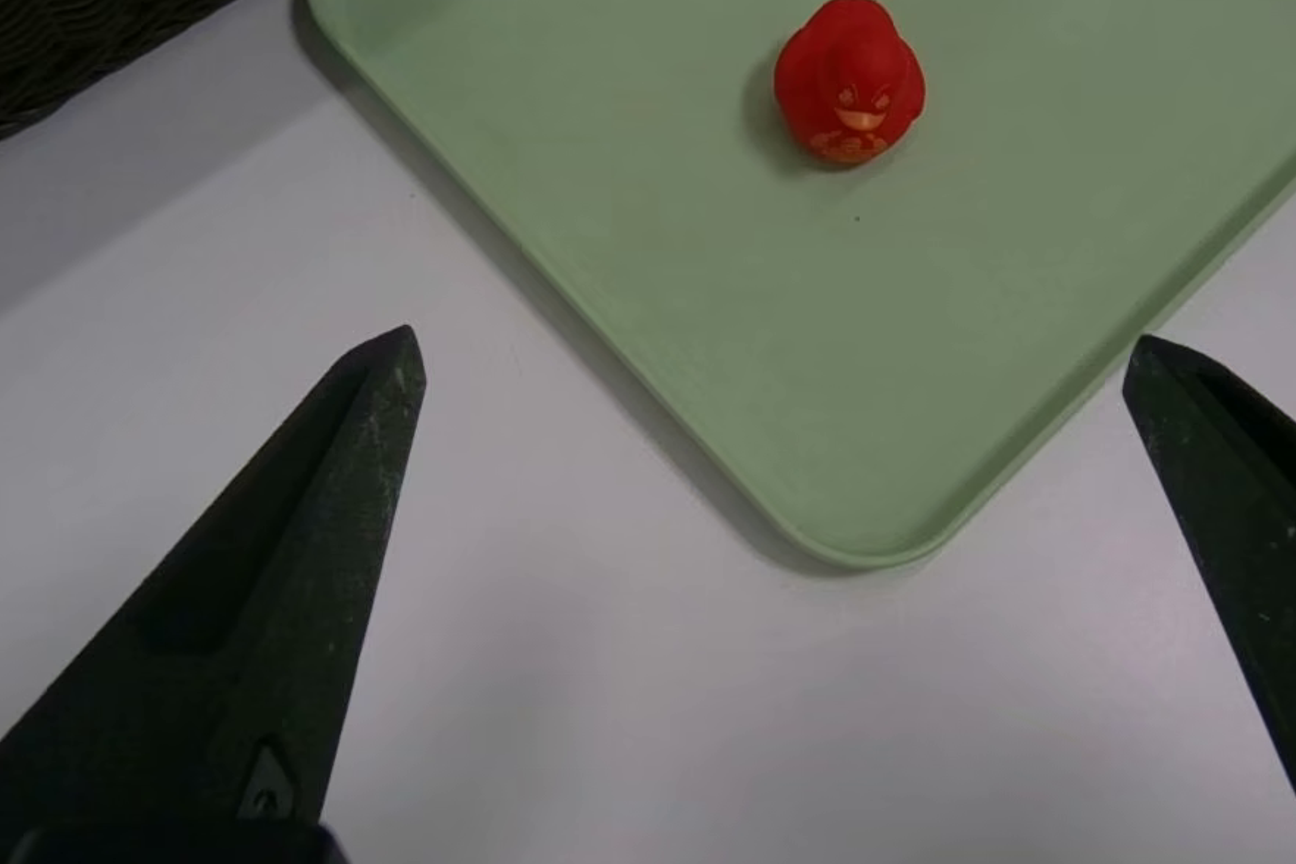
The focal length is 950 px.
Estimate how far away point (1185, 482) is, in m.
0.109
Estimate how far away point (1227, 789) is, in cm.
25.5
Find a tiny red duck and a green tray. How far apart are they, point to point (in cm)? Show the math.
Tiny red duck: pixel (845, 83), depth ≈ 27.2 cm
Green tray: pixel (872, 318), depth ≈ 28.7 cm
Difference in the image plane ≈ 6.7 cm
Depth difference = 28.7 - 27.2 = 1.5 cm
Straight-line distance = √(difference in the image plane² + depth difference²) = √(6.7² + 1.5²) = 6.9 cm
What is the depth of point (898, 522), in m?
0.269
